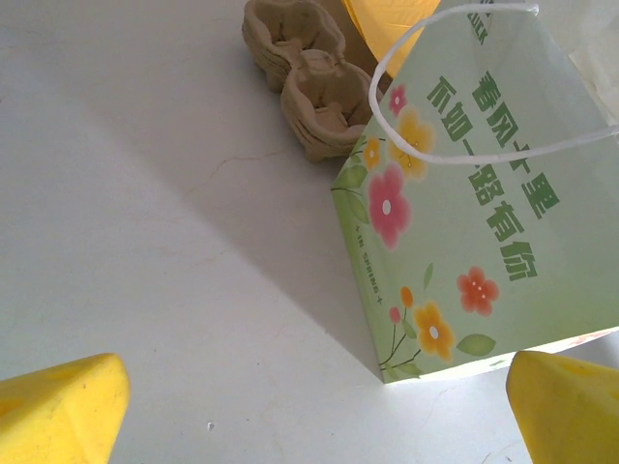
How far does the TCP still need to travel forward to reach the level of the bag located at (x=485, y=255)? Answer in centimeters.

~12.4 centimeters.

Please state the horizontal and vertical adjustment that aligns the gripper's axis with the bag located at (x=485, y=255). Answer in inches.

Right: 3.9 inches / down: 1.4 inches.

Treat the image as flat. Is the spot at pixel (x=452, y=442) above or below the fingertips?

Below.

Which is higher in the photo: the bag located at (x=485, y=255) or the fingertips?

The bag located at (x=485, y=255).

